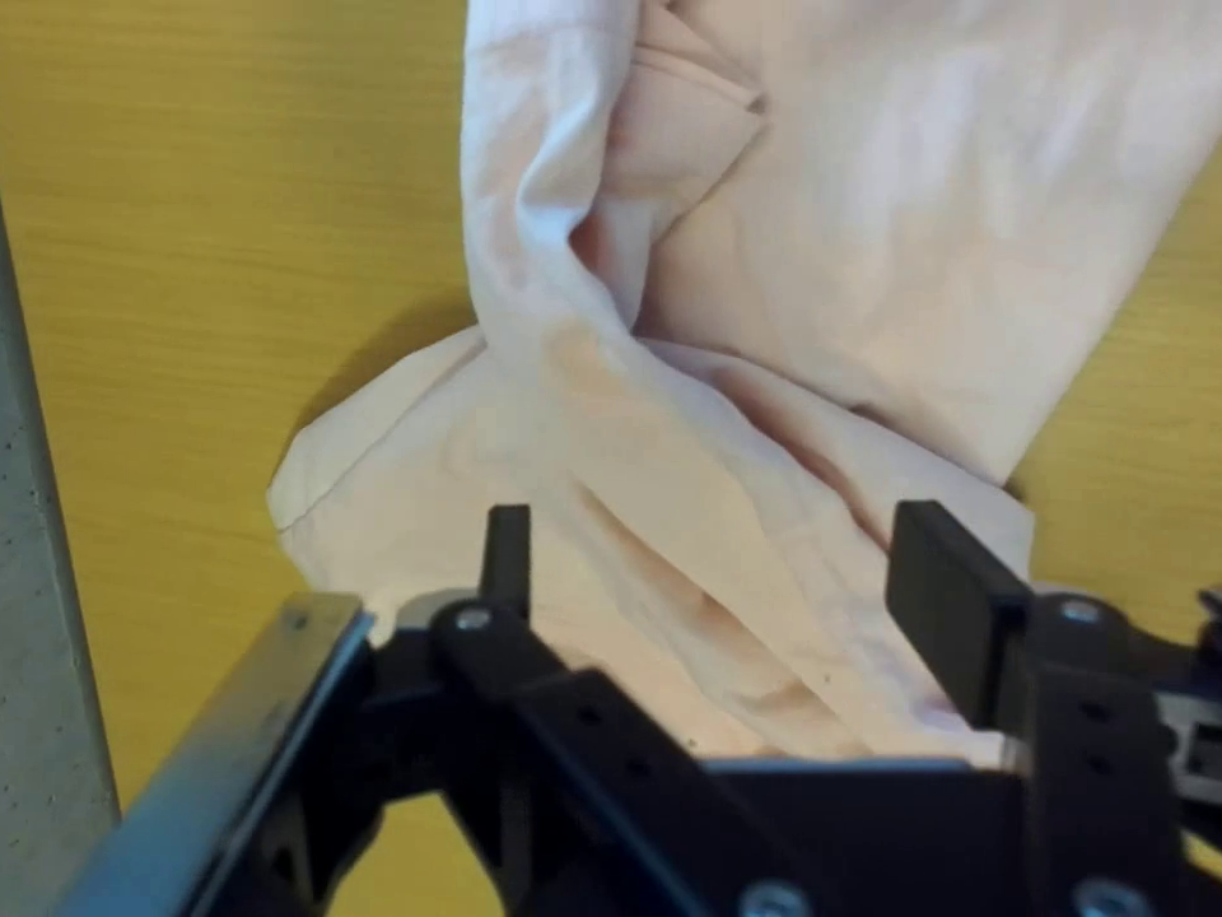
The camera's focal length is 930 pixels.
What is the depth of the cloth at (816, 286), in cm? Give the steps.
Physical size ~ 19.3 cm
Endpoints: (462, 133), (1061, 393)
Size in pixels = sqrt((1061 - 462)**2 + (393 - 133)**2) = 653 px
Distance = focal length * physical size / size in pixels = 930 * 19.3 / 653 = 27.5 cm
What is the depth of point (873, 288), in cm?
28.3
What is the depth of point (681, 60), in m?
0.264
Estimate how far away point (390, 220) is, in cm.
30.9
